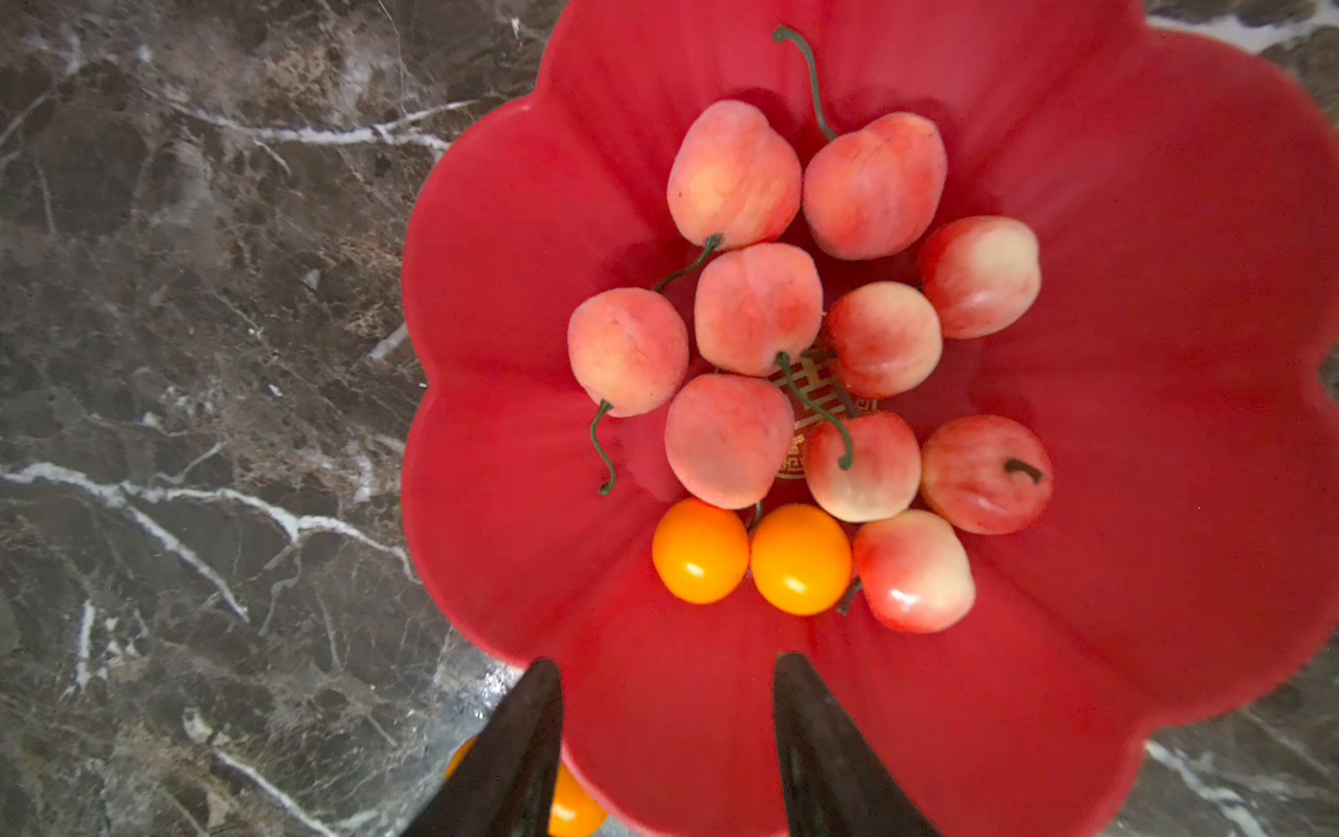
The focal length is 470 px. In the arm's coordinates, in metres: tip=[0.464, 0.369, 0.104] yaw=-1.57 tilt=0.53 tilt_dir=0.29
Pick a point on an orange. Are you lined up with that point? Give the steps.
Orange: at (699, 545)
Going straight down, the gripper lands at: (699, 590)
Error right in the picture ≈ 0.000 m
Error up in the picture ≈ 0.014 m
Picture right, in the arm's axes = (cos(yaw), sin(yaw)) = (cos(-1.57), sin(-1.57)) = (0.001, -1.000)
Picture up, in the arm's axes = (-sin(yaw), cos(yaw)) = (1.000, 0.001)
Move = error right * picture right + error up * picture up = 0.000 * (0.001, -1.000) + 0.014 * (1.000, 0.001) = (0.014, 0.000) m
New position = tip + move = (0.464, 0.369) + (0.014, 0.000) = (0.478, 0.369) m
Length of the move = sqrt(0.014^2 + 0.000^2) = 0.014 m
Lined up (within 0.02 m)? 0.014 < 0.02, so yes
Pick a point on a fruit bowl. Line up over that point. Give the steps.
Fruit bowl: at (1123, 134)
Going straight down, the gripper lands at: (699, 590)
Error right in the picture ≈ 0.117 m
Error up in the picture ≈ 0.124 m
Picture right, in the arm's axes = (cos(yaw), sin(yaw)) = (cos(-1.57), sin(-1.57)) = (0.001, -1.000)
Picture up, in the arm's axes = (-sin(yaw), cos(yaw)) = (1.000, 0.001)
Move = error right * picture right + error up * picture up = 0.117 * (0.001, -1.000) + 0.124 * (1.000, 0.001) = (0.124, -0.117) m
New position = tip + move = (0.464, 0.369) + (0.124, -0.117) = (0.588, 0.252) m
Length of the move = sqrt(0.124^2 + (-0.117)^2) = 0.170 m
Already lined up (within 0.02 m)? 0.170 >= 0.02, so no
